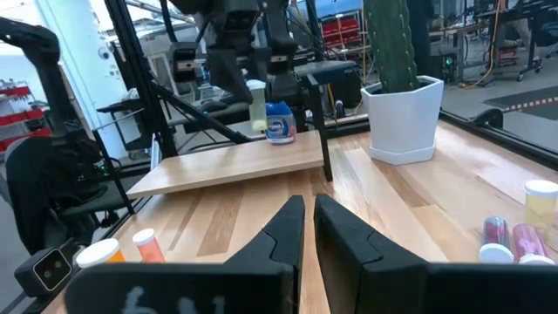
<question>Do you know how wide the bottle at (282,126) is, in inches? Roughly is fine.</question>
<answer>3 inches</answer>
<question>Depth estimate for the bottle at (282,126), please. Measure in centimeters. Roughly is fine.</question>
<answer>67 centimeters</answer>
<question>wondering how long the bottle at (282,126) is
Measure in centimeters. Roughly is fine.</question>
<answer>10 centimeters</answer>
